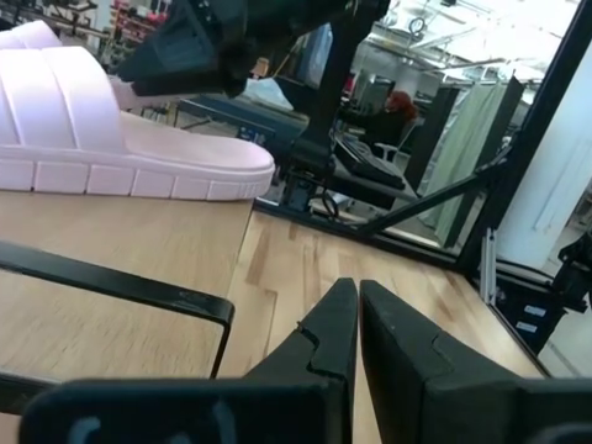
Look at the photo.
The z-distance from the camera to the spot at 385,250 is 30.2 inches.
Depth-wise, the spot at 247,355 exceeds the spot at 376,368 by 11.3 inches.
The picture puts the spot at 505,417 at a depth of 1.4 inches.
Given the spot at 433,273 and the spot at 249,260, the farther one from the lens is the spot at 433,273.
